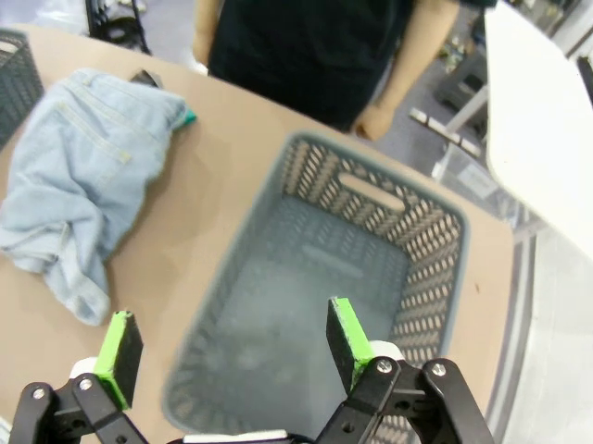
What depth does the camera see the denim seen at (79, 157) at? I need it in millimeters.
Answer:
Approx. 314 millimeters
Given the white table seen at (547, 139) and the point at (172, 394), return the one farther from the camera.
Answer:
The white table seen at (547, 139)
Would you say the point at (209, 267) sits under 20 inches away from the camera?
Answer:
Yes
